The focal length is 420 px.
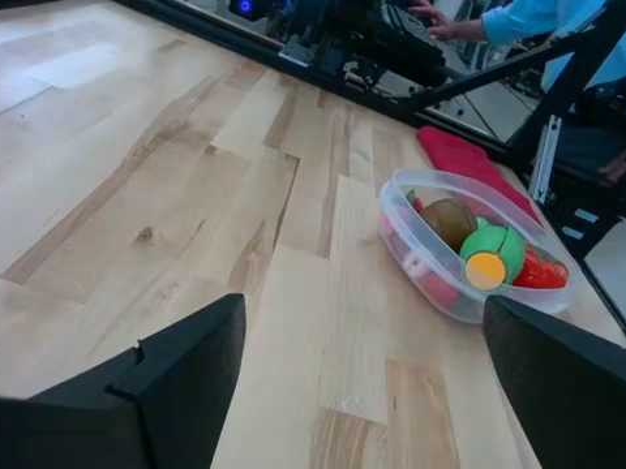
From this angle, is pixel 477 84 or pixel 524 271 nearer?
pixel 524 271

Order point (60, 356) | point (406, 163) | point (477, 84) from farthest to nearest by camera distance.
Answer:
1. point (477, 84)
2. point (406, 163)
3. point (60, 356)

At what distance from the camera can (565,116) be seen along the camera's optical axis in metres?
0.73

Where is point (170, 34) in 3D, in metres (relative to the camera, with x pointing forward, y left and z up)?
(0.690, 0.230, 0.324)

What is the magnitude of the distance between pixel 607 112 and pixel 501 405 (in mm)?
659

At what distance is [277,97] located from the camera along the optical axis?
2.083ft

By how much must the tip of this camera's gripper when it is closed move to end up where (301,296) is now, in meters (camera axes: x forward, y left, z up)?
(0.211, 0.022, -0.027)

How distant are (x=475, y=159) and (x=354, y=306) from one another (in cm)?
47.4

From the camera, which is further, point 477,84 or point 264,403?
point 477,84

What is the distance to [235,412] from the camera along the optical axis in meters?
0.23

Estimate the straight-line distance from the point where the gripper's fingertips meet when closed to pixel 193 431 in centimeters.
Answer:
5.1

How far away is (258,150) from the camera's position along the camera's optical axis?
18.71 inches

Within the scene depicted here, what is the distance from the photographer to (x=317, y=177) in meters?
0.47

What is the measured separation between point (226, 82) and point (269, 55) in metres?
0.16

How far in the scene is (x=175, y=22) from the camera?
2.368 ft

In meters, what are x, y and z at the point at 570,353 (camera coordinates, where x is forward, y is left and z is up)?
(0.072, -0.045, -0.021)

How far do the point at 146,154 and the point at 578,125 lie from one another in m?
0.74

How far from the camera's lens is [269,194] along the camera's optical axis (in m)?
0.41

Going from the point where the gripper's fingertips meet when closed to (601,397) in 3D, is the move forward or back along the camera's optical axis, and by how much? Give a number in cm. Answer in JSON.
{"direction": "back", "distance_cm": 4.4}

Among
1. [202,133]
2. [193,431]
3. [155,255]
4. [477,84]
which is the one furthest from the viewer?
[477,84]

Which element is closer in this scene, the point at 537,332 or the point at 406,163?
the point at 537,332

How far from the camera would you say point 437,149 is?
67.0cm

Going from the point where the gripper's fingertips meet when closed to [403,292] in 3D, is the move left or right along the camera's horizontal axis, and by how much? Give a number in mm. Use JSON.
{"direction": "right", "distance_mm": 65}

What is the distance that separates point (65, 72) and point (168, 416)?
0.51 m

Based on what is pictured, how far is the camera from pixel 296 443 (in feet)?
0.76

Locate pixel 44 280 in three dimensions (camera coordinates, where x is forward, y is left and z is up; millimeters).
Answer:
(257, 160, -28)
